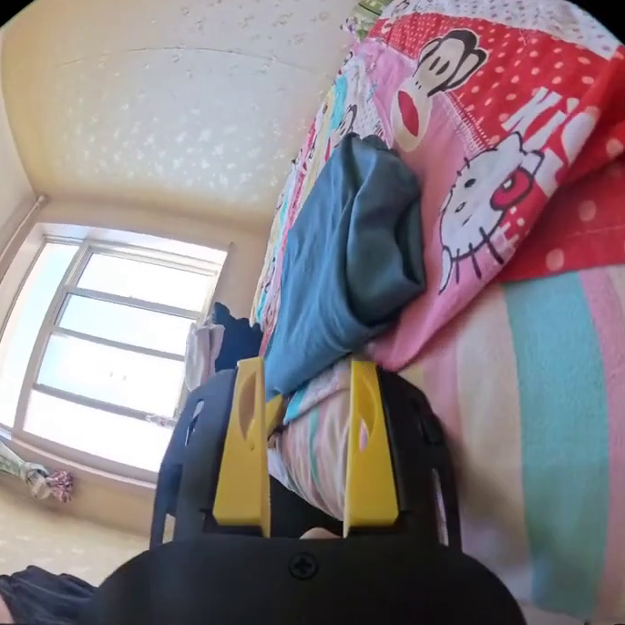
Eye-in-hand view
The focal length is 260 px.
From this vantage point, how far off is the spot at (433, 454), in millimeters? 68 millimetres
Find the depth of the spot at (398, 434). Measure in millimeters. 74 millimetres
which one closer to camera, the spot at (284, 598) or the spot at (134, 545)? the spot at (284, 598)
